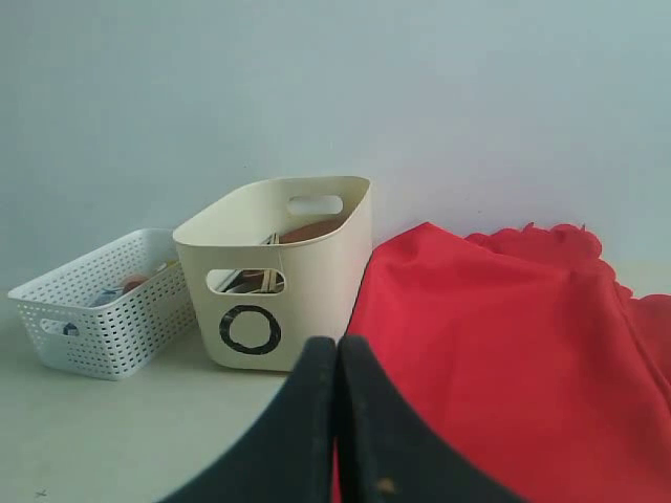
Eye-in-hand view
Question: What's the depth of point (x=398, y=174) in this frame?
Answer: The camera is 66.8cm from point (x=398, y=174).

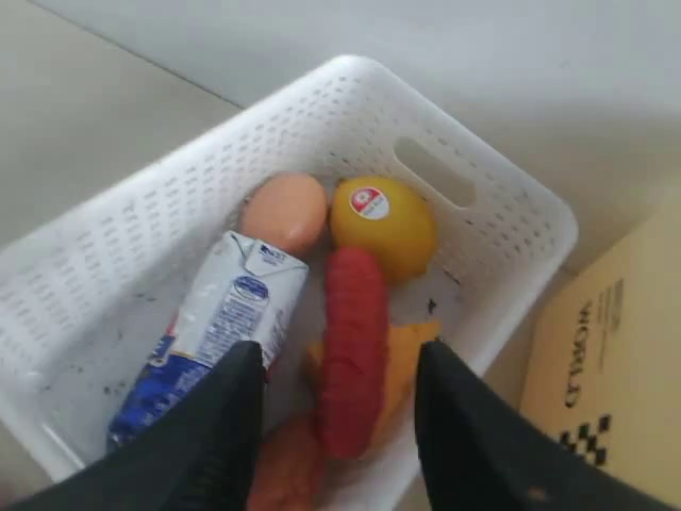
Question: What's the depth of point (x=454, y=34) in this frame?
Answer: The camera is 25.6cm from point (x=454, y=34).

